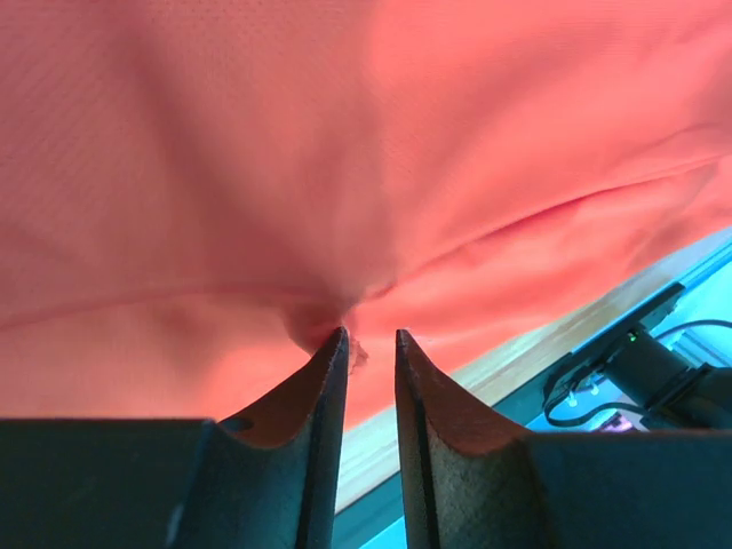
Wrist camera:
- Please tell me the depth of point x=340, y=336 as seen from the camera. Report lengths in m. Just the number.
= 0.136
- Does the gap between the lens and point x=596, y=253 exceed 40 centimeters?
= Nope
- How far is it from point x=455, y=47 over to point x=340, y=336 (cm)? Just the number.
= 8.8
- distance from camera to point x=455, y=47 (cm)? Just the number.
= 12.1
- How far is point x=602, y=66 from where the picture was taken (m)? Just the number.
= 0.164
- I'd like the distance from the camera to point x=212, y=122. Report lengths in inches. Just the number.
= 3.8
